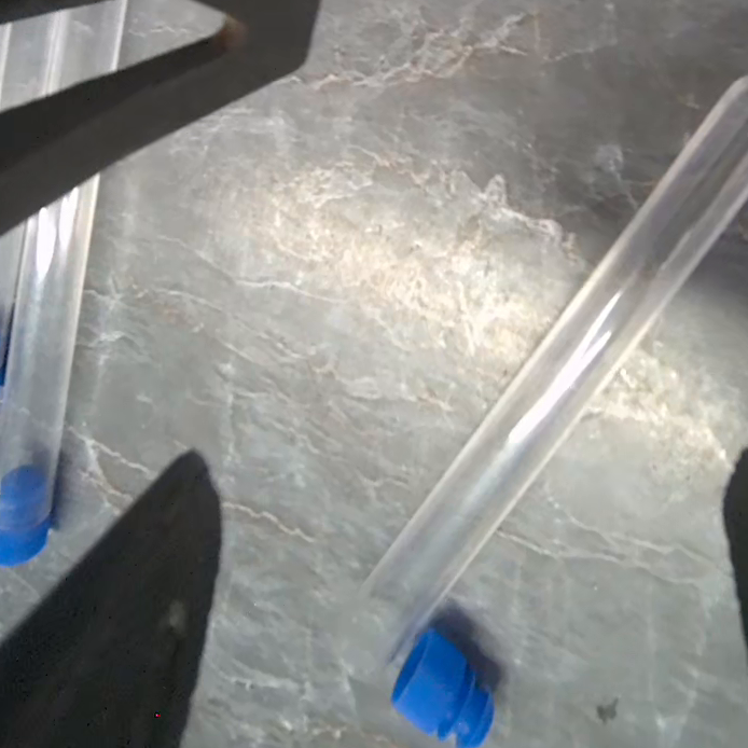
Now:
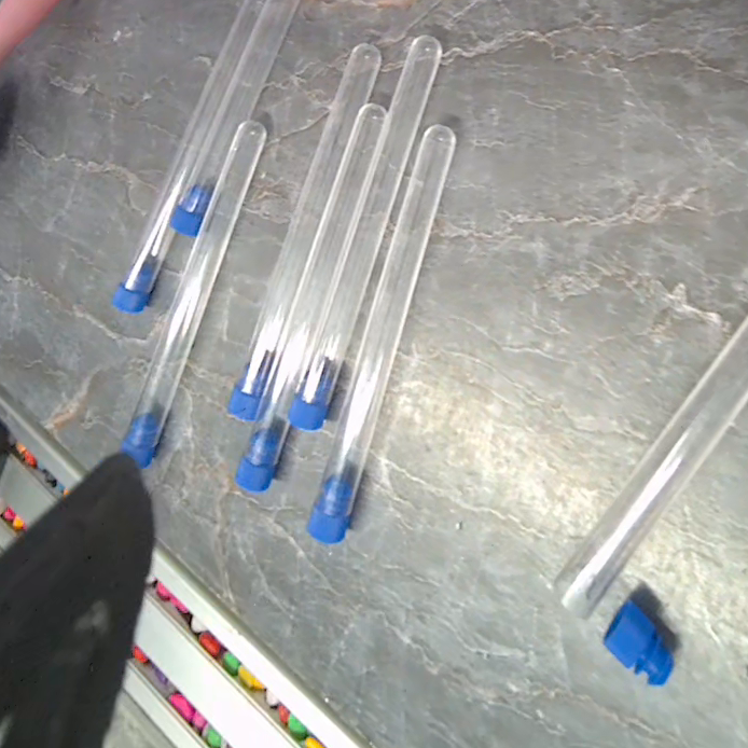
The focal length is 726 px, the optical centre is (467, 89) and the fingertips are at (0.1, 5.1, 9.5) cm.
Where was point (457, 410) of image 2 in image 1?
[180, 370]
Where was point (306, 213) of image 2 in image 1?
out of view
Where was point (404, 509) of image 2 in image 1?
[124, 504]
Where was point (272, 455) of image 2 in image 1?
out of view
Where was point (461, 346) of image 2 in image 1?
[176, 280]
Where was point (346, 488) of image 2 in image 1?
[35, 485]
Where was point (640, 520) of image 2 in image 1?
[462, 531]
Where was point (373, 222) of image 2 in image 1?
[22, 95]
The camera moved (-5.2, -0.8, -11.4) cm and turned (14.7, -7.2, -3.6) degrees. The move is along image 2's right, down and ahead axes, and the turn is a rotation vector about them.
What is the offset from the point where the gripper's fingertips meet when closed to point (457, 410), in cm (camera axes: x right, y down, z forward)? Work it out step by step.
Same point in image 1: (180, 370)
Lens distortion: small
With the camera's turn undone = (180, 370) rotated by (-14.7, 7.2, 3.6) degrees = (224, 575)
Parallax in x = 224 - 457 = -233 px
Pixels from centre = 224 - 467 = -243 px
Depth = (focal length * move right - pixels from centre * move ahead) / parallax = (726 * (-5.2) - (-243) * (-11.4)) / (-233) = (-3775.2 - 2770.2) / (-233) = -6545.4 / (-233) = 28.1 cm
Right of the camera: about -0.4 cm
Down from the camera: about 11.6 cm
Offset = (right, down, depth) - fingertips = (-0.4, 11.6, 28.1) - (0.1, 5.1, 9.5) = (-0.5, 6.5, 18.6) cm
Would the fingertips close on that exact spot? no
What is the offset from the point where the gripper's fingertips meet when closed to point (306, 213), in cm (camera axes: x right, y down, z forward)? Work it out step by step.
Same point in image 1: out of view, so can't triangulate
Depth by eye: about 32.2 cm
Right of the camera: about -7.1 cm
Down from the camera: about 5.2 cm
Offset = (right, down, depth) - fingertips = (-7.1, 5.2, 32.2) - (0.1, 5.1, 9.5) = (-7.2, 0.1, 22.7) cm
Would the fingertips close on that exact spot? no
